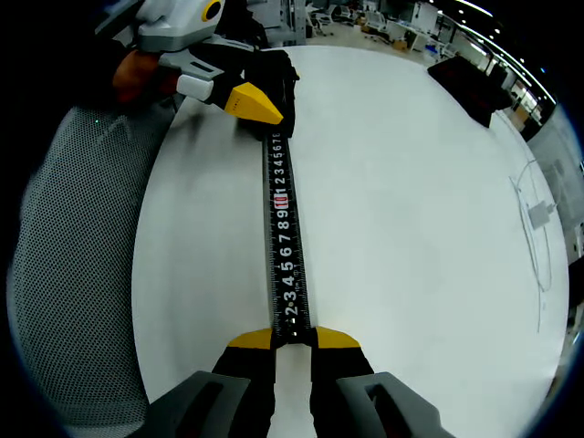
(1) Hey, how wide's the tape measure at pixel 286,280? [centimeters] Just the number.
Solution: 2.2
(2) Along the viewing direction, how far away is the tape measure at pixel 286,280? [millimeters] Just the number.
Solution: 113
